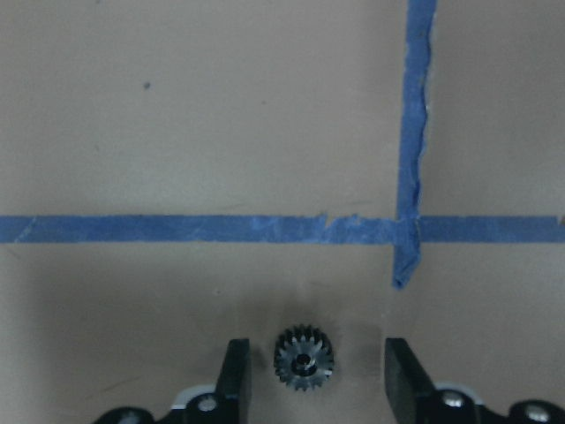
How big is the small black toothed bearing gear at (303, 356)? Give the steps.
True size ~ 2.3 cm
Opposite edges: (303, 325), (303, 390)
Apparent size = 390 - 325 = 65 px
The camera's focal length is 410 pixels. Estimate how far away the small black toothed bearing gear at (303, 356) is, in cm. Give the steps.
Depth = focal length * true size / apparent size = 410 * 2.3 / 65 = 14.5 cm
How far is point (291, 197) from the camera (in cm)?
14.9
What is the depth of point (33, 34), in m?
0.140
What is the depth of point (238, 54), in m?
0.141
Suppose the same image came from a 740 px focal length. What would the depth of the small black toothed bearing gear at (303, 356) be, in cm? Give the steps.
Depth = focal length * true size / apparent size = 740 * 2.3 / 65 = 26.2 cm
